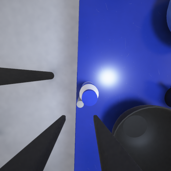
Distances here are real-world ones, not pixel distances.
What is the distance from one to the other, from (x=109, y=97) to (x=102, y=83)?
0.176 feet

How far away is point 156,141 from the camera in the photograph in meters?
0.26

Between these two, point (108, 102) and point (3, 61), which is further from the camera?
point (3, 61)

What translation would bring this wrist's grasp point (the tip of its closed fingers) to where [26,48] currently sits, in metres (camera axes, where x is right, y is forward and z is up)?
(-0.686, 0.838, 0.476)

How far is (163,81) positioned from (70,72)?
85.2 centimetres

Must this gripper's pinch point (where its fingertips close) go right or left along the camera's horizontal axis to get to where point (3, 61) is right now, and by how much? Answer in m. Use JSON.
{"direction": "left", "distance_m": 0.971}

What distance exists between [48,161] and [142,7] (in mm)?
1716

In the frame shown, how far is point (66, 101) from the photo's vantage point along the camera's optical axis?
1029 millimetres

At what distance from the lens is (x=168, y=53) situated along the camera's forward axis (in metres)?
0.25

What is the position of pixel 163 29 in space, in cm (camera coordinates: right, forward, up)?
(22.8, 23.9, 16.4)

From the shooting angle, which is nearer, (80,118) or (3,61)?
(80,118)

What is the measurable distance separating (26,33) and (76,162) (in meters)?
1.25

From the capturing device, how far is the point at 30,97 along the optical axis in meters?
1.03

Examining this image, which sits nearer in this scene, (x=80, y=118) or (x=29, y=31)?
(x=80, y=118)

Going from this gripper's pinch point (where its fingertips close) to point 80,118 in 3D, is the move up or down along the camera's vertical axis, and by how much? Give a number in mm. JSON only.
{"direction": "down", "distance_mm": 68}

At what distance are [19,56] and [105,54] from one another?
1.14m

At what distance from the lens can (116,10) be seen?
0.23m

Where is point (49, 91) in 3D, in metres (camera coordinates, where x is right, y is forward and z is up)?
(-0.454, 1.015, -0.070)

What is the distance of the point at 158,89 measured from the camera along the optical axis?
0.859 feet

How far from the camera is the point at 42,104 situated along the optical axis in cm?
103.7

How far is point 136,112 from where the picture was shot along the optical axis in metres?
0.27

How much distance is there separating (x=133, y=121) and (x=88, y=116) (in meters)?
0.15

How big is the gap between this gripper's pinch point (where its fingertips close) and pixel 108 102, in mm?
176

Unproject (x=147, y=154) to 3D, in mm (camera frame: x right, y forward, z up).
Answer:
(195, 256, -218)

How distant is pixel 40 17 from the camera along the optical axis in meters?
0.91
